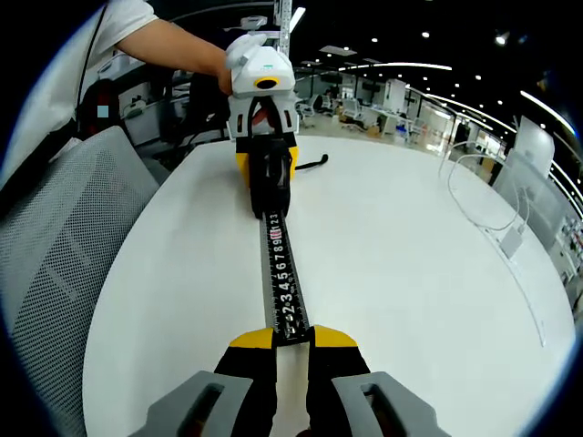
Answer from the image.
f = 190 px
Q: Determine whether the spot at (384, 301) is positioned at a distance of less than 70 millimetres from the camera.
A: Nope
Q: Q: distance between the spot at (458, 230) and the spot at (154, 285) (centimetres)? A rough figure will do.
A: Approximately 41 centimetres
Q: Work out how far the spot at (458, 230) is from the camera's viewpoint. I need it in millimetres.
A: Approximately 226 millimetres
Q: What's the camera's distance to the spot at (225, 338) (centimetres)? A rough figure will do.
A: Approximately 12 centimetres
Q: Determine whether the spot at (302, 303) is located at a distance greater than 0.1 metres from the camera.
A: Yep
